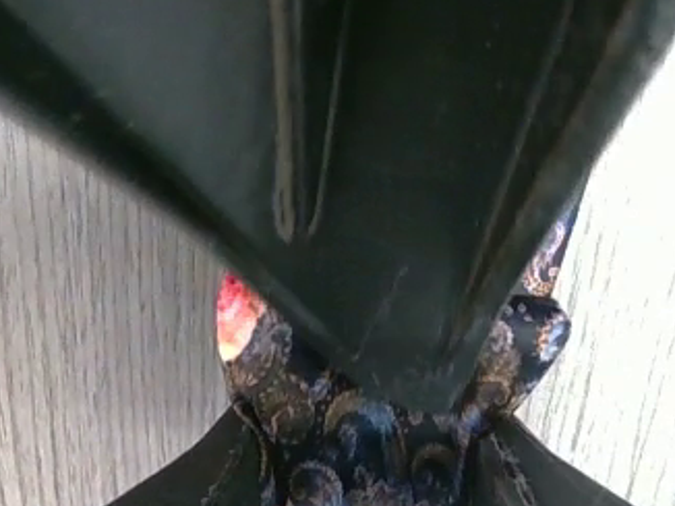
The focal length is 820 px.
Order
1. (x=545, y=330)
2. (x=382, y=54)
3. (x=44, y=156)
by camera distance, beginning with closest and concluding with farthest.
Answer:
(x=382, y=54) < (x=545, y=330) < (x=44, y=156)

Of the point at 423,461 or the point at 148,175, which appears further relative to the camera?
the point at 423,461

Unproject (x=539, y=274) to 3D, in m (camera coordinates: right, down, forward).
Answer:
(0.030, 0.003, 0.120)

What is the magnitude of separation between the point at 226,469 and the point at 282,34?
0.181 ft

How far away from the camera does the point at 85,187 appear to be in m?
0.14

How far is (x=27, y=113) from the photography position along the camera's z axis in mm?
74

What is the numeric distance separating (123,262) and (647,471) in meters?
0.11

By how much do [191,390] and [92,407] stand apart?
0.066 feet

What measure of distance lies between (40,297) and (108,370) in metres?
0.02

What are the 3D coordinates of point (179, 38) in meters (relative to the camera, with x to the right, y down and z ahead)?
(-0.014, -0.019, 0.073)

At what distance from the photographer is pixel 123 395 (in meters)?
0.16

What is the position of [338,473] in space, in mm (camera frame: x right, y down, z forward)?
(0, 33, 119)

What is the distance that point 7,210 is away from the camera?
0.481ft

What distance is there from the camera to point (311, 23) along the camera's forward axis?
68 mm

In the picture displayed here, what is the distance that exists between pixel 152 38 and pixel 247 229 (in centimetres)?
2.3

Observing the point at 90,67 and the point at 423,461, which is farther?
the point at 423,461

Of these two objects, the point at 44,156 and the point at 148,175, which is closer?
the point at 148,175

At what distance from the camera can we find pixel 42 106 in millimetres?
75

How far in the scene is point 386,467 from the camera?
0.390 ft

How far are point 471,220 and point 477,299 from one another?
12mm

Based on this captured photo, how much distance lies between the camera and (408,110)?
0.07 metres

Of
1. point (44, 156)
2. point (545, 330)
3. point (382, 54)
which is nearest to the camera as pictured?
point (382, 54)

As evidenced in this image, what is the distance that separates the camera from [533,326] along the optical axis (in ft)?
0.37
